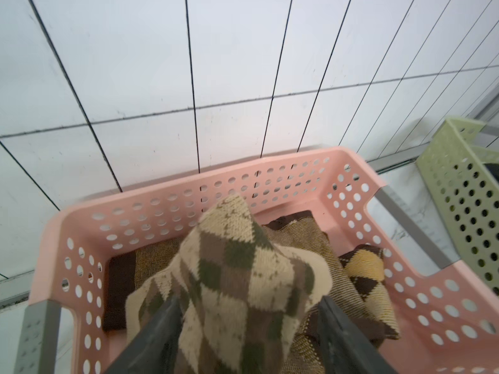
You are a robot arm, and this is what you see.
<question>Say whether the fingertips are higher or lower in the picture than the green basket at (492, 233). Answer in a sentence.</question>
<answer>In the picture, the fingertips appear lower than the green basket at (492, 233).</answer>
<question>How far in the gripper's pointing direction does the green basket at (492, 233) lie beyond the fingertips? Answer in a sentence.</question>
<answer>Depth-wise, along the approach, the green basket at (492, 233) lies in front of the fingers by 126 mm.</answer>
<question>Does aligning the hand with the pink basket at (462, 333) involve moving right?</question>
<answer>yes</answer>
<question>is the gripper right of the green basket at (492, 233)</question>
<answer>no</answer>
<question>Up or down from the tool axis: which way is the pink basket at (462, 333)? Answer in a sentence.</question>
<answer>In gripper coordinates, pointing straight at the pink basket at (462, 333) requires the gripper to move down.</answer>
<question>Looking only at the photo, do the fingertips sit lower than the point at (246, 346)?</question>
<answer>No.</answer>
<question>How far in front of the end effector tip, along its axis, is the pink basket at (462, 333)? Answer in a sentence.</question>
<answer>Along where the gripper points, the separation between its tips and the pink basket at (462, 333) is 39 mm.</answer>
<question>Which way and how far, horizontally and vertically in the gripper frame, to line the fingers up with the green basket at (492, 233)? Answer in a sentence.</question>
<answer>In the gripper's own frame, pointing the fingers straight at the green basket at (492, 233) calls for a shift of 279 mm to the right and 65 mm down.</answer>
